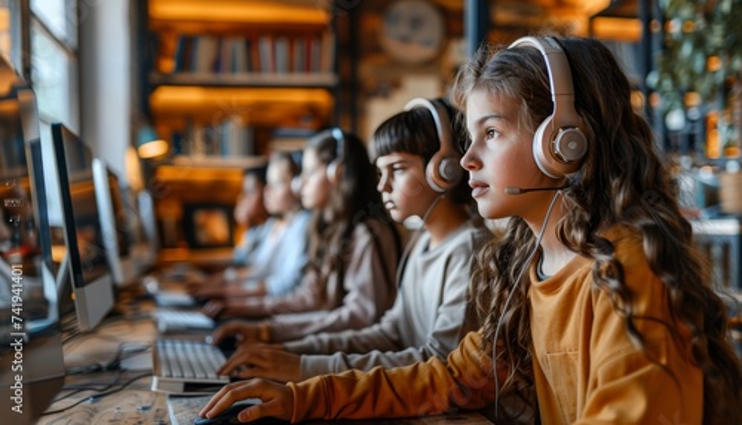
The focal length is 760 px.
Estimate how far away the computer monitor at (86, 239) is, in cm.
142.7
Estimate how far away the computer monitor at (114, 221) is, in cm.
224.6
